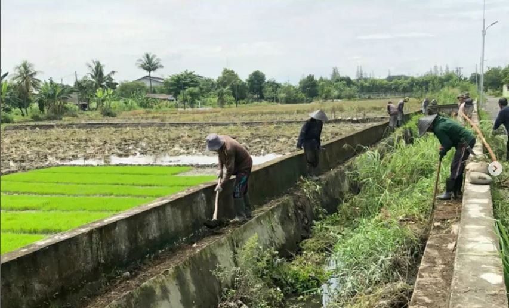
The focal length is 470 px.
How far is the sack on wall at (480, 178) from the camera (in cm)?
677.0
